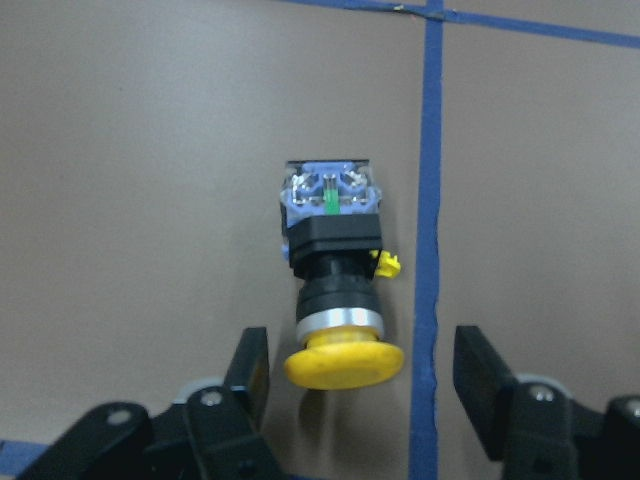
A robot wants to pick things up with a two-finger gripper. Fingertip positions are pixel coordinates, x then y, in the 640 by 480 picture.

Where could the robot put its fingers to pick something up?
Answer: [[255, 283], [423, 274]]

